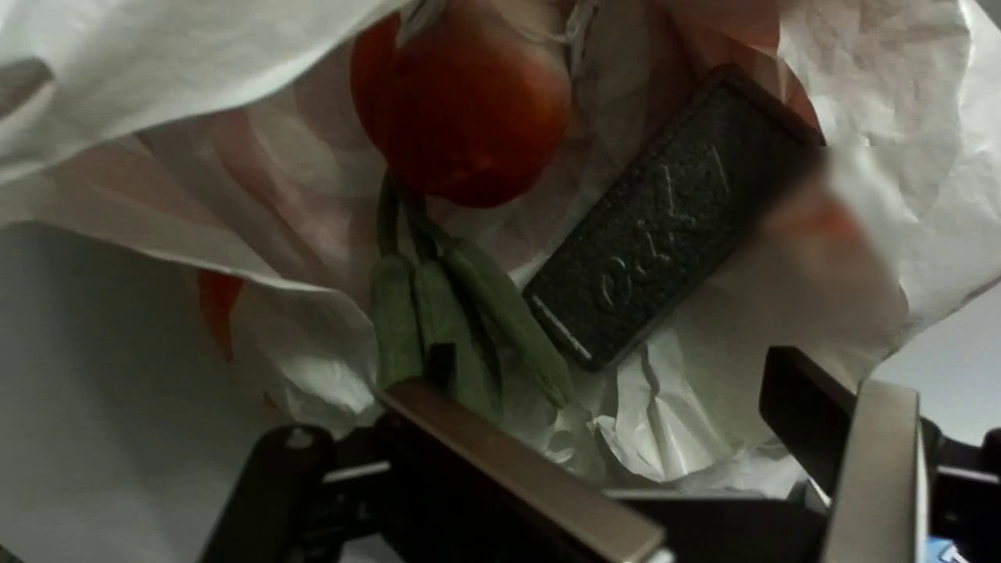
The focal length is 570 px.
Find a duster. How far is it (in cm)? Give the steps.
Location: (664, 227)
Opposite edges: (618, 177), (718, 268)
Span in the image = √((718 - 618)² + (268 - 177)²) = 135 px
Physical span ≈ 5.4 cm
Depth = focal length × physical span / span in the image = 570 × 5.4 / 135 = 22.8 cm
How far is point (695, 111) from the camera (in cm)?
21.8
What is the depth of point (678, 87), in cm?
23.9
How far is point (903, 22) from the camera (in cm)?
16.1
